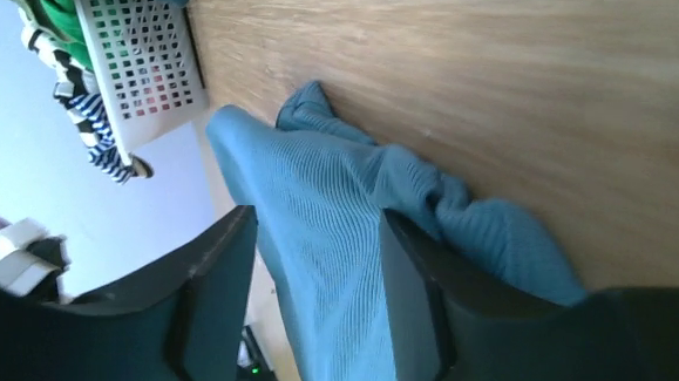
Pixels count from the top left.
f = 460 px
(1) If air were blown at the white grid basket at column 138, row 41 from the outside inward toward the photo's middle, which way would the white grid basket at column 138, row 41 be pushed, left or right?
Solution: right
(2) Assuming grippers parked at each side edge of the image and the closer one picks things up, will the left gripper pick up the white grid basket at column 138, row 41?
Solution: yes
